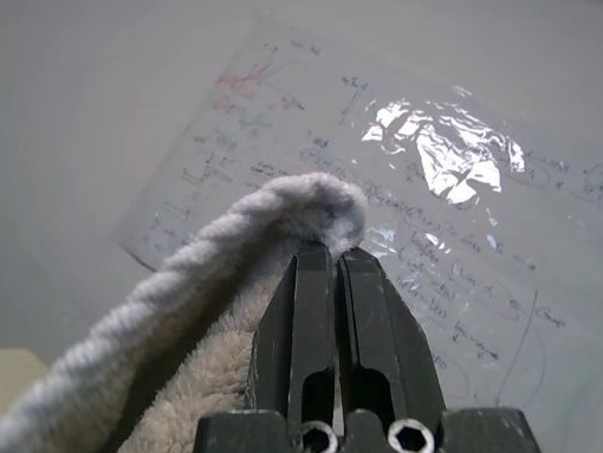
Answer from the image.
> Please verify whether the lens is less than 0.52 metres from the surface at (454,259).
No
> If you measured from the camera, would the surface at (1,170) or the surface at (459,231) be closer?
the surface at (459,231)
> Which of the two, the surface at (519,351) or the surface at (370,69), is further from the camera?
Looks like the surface at (370,69).
> between the surface at (137,204) and the surface at (448,235) which is further from camera
The surface at (137,204) lies farther out.
> what is distance between the surface at (448,235) and the surface at (459,231)
Looks like 0.03 metres.
> What's the straight distance from the surface at (370,69) over to the surface at (137,204)?
Somewhere around 0.80 metres.
